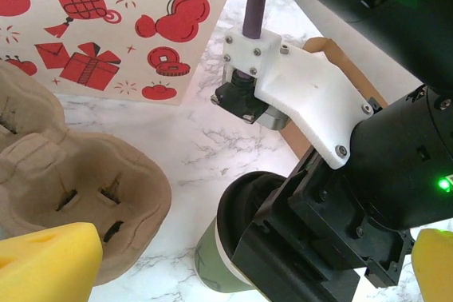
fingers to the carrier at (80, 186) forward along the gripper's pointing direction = 0.147 m.
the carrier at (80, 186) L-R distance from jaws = 0.155 m to the left.
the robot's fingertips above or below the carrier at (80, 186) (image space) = Below.
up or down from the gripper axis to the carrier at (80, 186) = Down.
